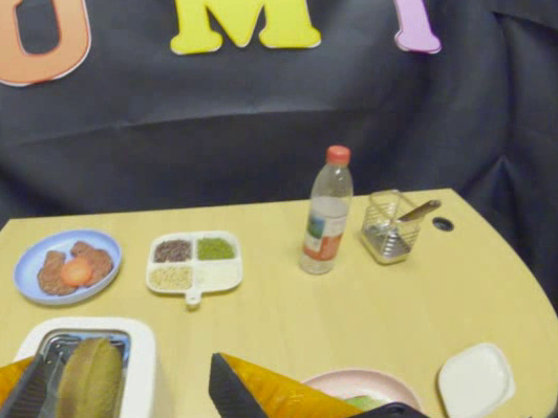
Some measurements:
Operator: Is the blue plate @ [34, 253] less than 30 inches out from the lens?
Robot: yep
Operator: Distance of the pink plate @ [347, 382] from the lens (inches)?
Robot: 14.1
Operator: Who is nearer to the camera, the bottle @ [326, 213] or the point at [157, 374]?
Robot: point at [157, 374]
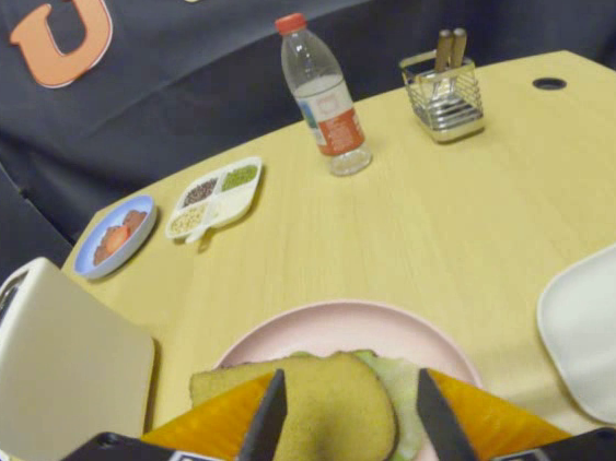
Operator: Is the red cap @ [292, 24] less than 20 inches out from the lens?
Robot: yep
Operator: Distance of the point at [286, 250] from the lens (inches)?
Robot: 14.8
Operator: Who is nearer to the camera, the point at [90, 174] or the point at [252, 21]?
Robot: point at [252, 21]
